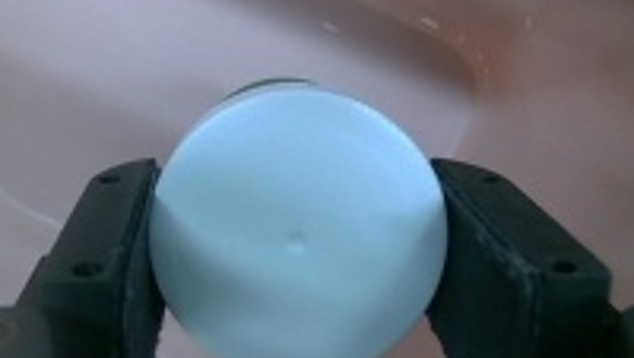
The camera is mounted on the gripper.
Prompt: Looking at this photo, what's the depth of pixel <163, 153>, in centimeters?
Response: 21.7

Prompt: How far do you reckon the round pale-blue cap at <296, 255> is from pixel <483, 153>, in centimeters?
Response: 13.2

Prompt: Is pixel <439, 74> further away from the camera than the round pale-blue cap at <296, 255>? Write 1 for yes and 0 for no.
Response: 1

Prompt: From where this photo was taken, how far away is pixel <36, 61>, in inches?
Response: 8.3

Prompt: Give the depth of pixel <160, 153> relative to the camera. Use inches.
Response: 8.6

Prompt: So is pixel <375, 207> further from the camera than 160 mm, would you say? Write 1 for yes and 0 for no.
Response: 0

